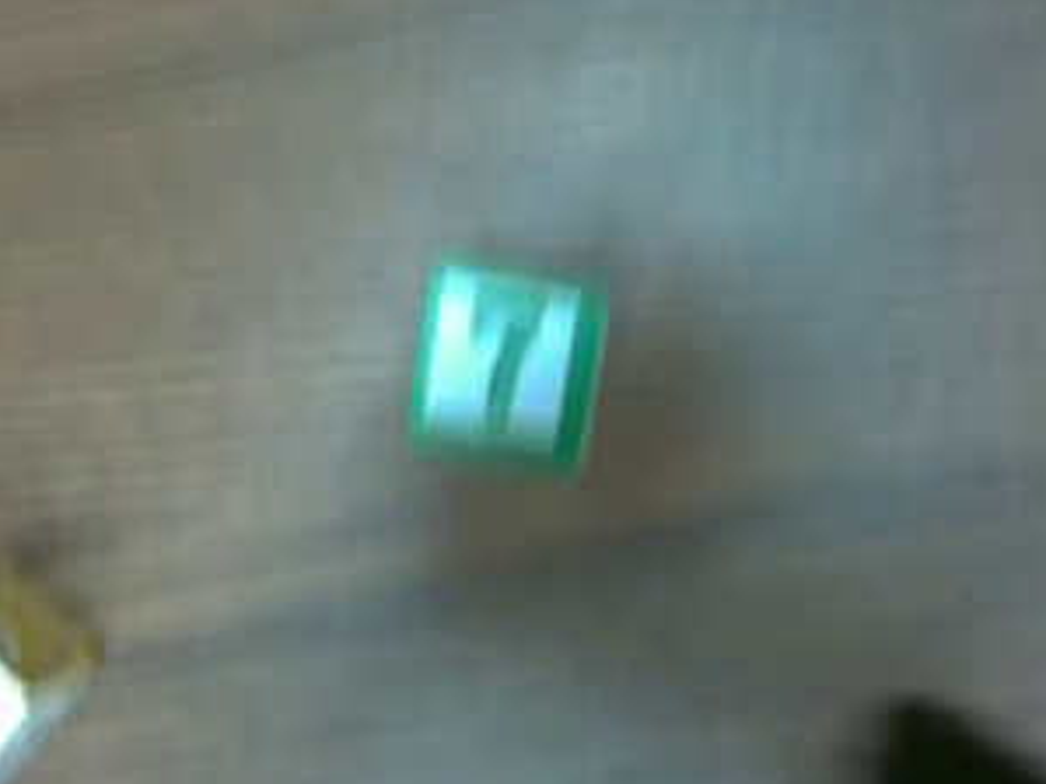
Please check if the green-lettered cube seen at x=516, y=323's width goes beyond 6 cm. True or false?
False
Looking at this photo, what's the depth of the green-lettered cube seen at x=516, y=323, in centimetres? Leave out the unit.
18.1
